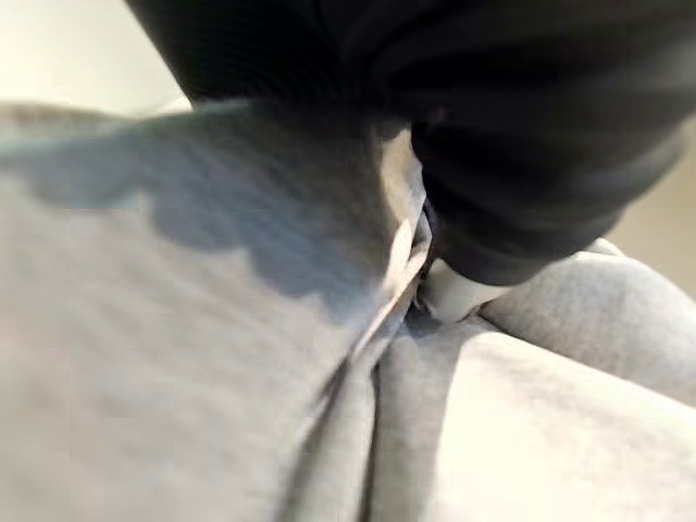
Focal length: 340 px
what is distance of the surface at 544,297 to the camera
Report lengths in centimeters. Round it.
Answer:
9
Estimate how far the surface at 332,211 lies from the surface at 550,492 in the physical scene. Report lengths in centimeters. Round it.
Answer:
8
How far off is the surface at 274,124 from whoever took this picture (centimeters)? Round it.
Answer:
7
